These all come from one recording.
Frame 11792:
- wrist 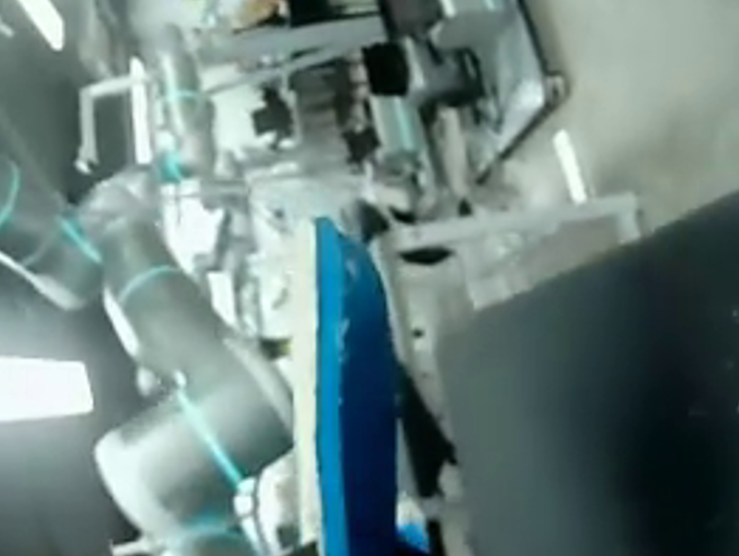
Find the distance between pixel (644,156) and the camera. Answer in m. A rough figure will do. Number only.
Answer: 1.3
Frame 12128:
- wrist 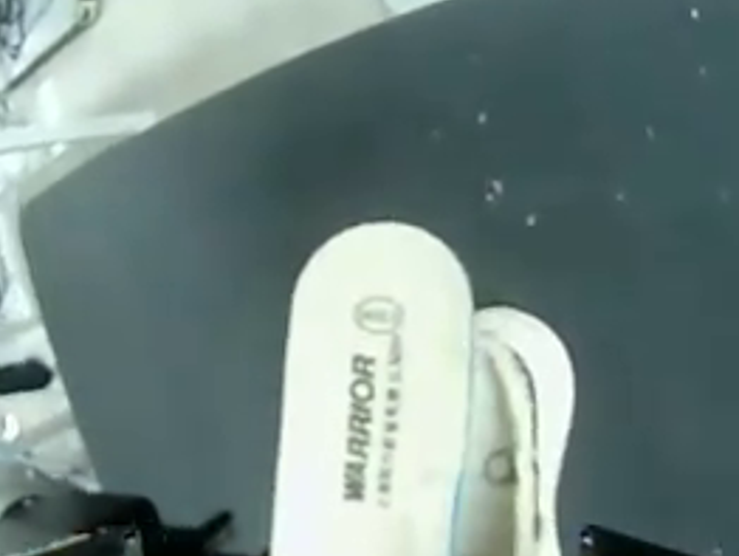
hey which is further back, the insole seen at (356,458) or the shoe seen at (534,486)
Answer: shoe
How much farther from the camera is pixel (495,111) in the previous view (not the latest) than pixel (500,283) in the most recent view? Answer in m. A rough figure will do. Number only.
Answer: 1.7
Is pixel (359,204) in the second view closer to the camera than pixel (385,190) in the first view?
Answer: yes
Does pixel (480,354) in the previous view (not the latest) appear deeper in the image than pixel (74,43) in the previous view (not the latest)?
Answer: no
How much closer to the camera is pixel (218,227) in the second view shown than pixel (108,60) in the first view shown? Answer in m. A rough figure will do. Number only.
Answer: 4.5
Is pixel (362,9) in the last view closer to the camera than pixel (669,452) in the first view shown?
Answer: no
